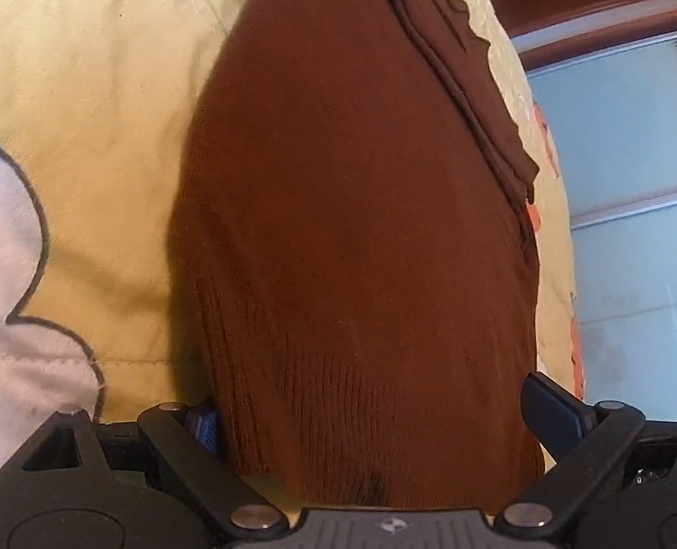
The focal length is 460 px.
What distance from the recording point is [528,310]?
436mm

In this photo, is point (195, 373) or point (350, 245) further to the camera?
point (350, 245)

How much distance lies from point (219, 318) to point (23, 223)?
6.4 centimetres

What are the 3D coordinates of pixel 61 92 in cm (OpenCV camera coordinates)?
(-8.0, -5.0, 10.7)

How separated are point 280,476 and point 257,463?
0.01 metres

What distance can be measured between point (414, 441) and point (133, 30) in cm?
20.8

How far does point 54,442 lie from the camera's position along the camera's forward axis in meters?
0.08

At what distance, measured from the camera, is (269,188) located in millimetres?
170

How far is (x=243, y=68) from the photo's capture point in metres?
0.17

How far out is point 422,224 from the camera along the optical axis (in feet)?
0.88

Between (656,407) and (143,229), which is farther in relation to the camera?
(656,407)

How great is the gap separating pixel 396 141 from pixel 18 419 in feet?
0.78

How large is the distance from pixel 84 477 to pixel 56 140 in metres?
0.09

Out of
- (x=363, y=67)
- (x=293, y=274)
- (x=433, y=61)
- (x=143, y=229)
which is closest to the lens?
(x=143, y=229)

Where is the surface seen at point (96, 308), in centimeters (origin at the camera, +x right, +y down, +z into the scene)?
(-6.4, 0.9, 11.1)

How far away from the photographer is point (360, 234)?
0.21 meters

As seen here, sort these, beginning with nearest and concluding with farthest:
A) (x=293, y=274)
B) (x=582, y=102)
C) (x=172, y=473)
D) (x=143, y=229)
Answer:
(x=172, y=473)
(x=143, y=229)
(x=293, y=274)
(x=582, y=102)

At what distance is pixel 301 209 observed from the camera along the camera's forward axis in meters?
0.18

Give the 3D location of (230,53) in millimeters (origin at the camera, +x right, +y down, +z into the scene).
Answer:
(-45, -87, 166)

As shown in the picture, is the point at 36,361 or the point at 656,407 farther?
the point at 656,407

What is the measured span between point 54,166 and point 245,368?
0.08 meters

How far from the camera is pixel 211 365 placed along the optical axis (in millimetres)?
126

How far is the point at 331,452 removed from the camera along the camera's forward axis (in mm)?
159
